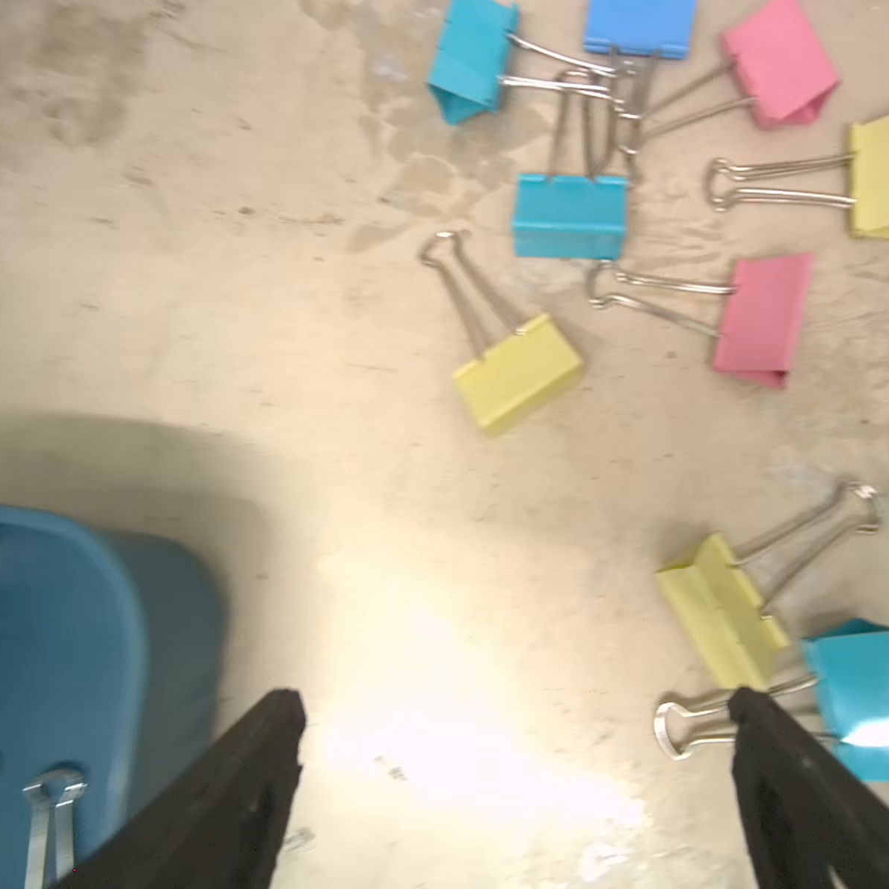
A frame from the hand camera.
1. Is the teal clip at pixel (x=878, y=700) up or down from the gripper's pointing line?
down
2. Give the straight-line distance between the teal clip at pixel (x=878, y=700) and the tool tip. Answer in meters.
0.173 m
